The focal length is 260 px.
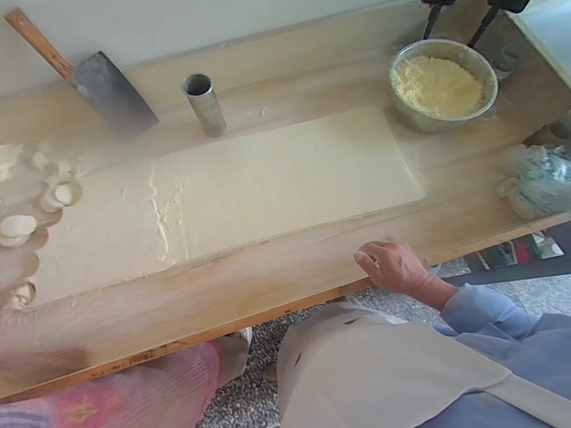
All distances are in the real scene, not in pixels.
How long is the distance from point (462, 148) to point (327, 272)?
1.606 feet

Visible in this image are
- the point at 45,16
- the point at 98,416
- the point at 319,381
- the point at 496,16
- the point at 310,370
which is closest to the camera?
the point at 319,381

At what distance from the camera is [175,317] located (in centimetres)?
57.2

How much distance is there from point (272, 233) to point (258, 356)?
0.94 meters

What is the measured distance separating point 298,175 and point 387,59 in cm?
46.6

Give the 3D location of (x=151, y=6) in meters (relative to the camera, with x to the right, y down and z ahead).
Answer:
(-0.299, -0.462, 0.576)

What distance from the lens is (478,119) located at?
0.70m

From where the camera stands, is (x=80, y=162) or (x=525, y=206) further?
(x=80, y=162)

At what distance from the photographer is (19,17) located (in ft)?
1.60

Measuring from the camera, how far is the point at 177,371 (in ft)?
2.05

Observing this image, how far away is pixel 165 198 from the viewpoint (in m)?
0.64

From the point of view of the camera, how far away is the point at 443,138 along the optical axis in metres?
0.67

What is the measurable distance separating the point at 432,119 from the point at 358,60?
30.8 cm

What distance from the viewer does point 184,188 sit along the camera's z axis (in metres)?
0.64

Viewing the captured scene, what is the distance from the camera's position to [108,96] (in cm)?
64.6

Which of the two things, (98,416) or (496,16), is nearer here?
(98,416)

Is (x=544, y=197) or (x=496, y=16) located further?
(x=496, y=16)

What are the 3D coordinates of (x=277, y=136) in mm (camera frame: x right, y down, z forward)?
(-21, -203, 681)

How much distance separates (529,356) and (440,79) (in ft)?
2.38

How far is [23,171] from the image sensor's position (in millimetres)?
701

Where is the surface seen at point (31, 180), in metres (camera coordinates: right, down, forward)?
(-0.677, -0.088, 0.690)

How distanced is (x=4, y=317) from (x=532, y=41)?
4.455ft

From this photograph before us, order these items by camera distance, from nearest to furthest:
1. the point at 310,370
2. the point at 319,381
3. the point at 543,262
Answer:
1. the point at 319,381
2. the point at 310,370
3. the point at 543,262
